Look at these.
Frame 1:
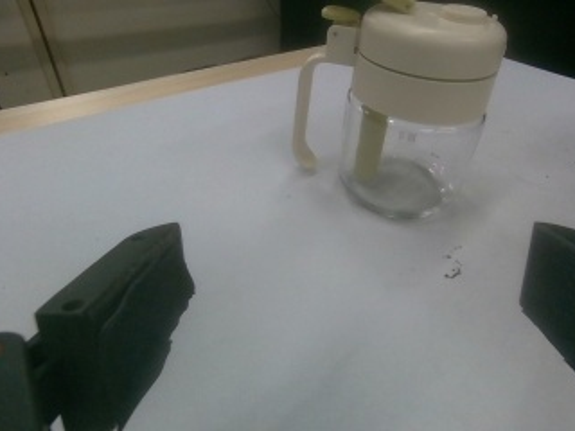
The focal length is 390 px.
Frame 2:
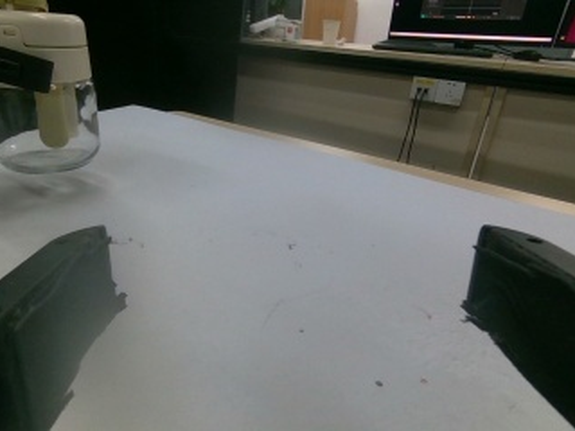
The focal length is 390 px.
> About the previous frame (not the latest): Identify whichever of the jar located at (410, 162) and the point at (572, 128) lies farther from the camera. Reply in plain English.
The point at (572, 128) is further.
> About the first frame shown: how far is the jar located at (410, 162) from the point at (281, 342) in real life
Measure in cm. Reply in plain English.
~12.4cm
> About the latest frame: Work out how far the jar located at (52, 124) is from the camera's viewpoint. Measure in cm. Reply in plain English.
Somewhere near 29.0cm.
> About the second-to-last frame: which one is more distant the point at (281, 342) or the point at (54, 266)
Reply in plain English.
The point at (54, 266) is deeper.
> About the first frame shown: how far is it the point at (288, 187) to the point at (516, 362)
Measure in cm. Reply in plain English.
About 17.2cm, straight-line.
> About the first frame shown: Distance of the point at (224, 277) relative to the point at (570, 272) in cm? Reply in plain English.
roughly 16.9cm
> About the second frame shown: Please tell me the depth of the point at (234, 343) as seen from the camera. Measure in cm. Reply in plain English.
Roughly 19.7cm from the viewpoint.
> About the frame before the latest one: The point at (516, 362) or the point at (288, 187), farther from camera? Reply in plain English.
The point at (288, 187) is the farther one.
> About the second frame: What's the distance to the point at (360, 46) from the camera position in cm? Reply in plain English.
Depth: 159.3cm.
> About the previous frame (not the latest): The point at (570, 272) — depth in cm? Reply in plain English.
I'd estimate 7.0cm.
